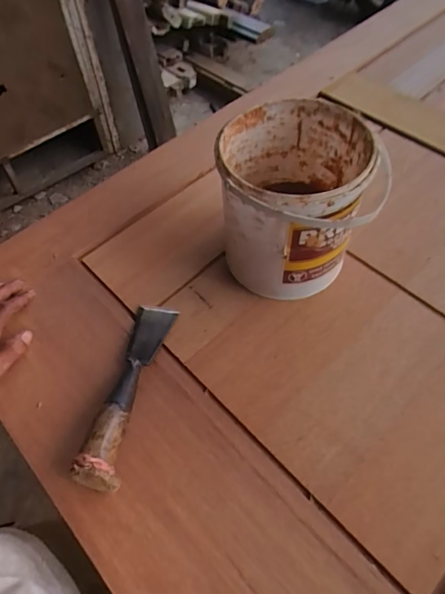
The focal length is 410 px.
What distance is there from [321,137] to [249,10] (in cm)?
240.8

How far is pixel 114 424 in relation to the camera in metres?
0.447

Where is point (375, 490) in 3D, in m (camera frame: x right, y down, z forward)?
(0.165, 0.209, 0.442)

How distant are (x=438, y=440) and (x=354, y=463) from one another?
0.100 meters

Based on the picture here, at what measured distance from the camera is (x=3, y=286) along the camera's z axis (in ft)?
1.898

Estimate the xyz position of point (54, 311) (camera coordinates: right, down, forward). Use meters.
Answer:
(-0.238, 0.021, 0.580)

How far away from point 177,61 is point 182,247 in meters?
2.023

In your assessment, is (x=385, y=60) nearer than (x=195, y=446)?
No

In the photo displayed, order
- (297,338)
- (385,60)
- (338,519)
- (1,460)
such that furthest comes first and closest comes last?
(1,460), (385,60), (297,338), (338,519)

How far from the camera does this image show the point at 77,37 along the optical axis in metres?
1.526

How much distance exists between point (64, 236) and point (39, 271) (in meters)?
0.072

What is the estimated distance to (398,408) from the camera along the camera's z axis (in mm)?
487

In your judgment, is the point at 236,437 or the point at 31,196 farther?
the point at 31,196

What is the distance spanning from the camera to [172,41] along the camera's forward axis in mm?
2131

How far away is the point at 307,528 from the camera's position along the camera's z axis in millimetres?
418

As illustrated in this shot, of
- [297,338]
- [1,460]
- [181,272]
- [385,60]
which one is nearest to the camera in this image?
[297,338]

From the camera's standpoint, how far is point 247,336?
54.8cm

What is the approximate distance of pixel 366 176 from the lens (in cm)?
43.1

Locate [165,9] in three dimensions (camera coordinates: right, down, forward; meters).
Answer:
(-0.287, -1.456, 2.076)

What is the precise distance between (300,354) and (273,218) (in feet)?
0.612

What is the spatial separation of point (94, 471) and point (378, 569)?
29.6cm

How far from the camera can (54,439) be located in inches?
18.83

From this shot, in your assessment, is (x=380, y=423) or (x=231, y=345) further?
(x=231, y=345)
